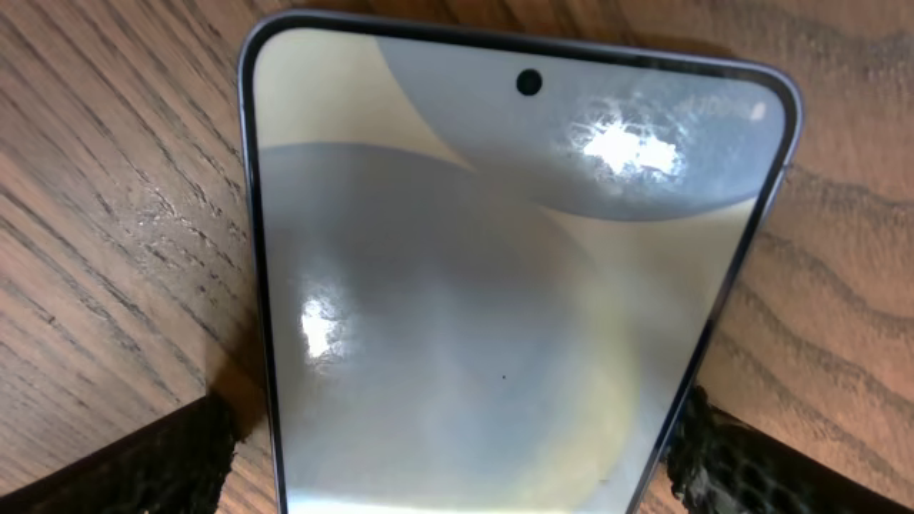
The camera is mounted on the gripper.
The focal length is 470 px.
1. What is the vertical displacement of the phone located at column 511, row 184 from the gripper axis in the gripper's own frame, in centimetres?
Up by 5.1 cm.
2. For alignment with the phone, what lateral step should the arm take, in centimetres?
Right by 0.9 cm.
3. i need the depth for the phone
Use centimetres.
Approx. 7.1 cm.
